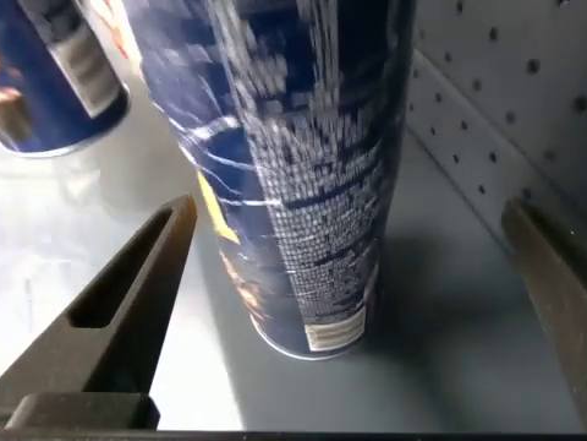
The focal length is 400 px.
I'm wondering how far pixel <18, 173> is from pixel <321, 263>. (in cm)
27.7
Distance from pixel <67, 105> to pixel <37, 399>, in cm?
15.6
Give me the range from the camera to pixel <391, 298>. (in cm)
20.6
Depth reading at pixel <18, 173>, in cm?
29.5
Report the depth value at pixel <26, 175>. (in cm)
29.4
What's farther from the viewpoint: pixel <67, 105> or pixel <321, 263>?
pixel <67, 105>
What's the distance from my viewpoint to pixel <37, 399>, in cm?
6.4
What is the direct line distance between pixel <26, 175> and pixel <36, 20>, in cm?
16.6
